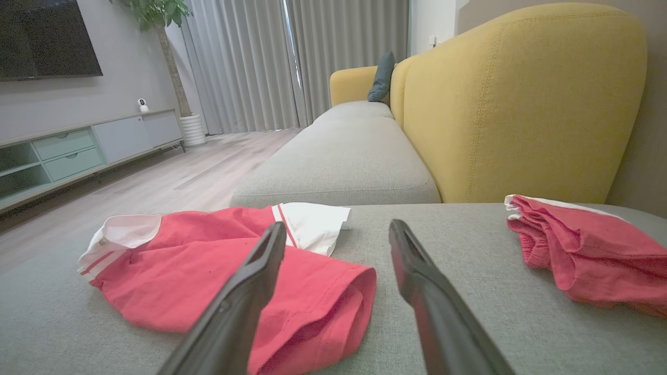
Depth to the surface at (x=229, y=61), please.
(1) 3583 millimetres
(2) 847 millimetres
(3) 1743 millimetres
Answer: 1
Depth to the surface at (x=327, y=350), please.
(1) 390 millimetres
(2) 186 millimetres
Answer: 2
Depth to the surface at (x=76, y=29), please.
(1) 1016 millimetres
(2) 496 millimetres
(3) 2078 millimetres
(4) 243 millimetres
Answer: 3
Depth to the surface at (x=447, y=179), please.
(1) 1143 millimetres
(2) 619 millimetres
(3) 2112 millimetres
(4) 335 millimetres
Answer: 2
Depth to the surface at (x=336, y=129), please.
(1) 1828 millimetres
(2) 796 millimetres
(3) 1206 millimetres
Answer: 3
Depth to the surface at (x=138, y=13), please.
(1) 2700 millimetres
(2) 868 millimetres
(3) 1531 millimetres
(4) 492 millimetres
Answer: 1
